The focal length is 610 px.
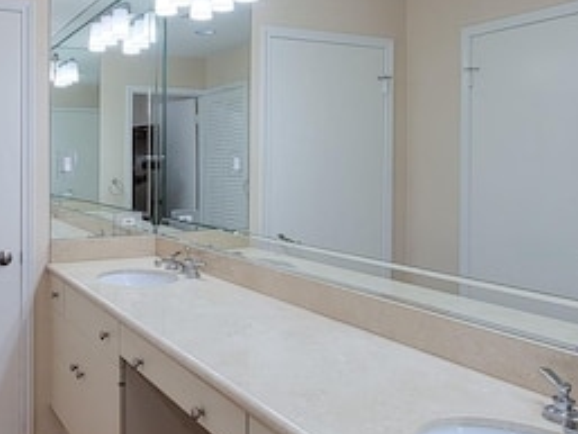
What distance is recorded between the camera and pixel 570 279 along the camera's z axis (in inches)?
56.8

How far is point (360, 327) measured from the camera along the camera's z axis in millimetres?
1819

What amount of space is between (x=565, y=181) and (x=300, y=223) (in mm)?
957

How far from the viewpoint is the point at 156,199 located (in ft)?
9.95

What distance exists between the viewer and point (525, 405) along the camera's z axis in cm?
132

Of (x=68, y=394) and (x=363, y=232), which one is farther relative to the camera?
(x=68, y=394)

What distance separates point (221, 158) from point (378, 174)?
912 mm

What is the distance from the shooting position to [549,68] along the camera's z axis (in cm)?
148

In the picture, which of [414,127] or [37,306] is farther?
[37,306]

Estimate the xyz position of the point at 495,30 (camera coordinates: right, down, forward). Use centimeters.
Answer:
(49, -46, 156)

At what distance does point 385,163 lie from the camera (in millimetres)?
1896

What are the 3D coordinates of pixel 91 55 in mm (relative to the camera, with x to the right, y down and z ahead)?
(-995, -808, 2888)

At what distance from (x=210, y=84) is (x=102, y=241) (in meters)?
0.93

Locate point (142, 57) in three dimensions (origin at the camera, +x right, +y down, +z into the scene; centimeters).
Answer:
(-75, -81, 299)

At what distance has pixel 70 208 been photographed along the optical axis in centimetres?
283

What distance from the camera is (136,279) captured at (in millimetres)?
2666

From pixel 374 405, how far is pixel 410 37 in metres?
1.06

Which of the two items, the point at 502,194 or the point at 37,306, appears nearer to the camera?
the point at 502,194

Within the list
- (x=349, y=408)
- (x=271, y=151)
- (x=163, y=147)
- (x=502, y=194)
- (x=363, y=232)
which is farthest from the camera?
(x=163, y=147)

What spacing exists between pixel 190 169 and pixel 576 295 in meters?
1.81

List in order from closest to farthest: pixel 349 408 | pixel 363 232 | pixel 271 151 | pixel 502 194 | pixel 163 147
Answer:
pixel 349 408 < pixel 502 194 < pixel 363 232 < pixel 271 151 < pixel 163 147

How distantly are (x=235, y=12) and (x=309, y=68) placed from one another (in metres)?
0.51

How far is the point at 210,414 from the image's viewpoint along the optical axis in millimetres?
1434
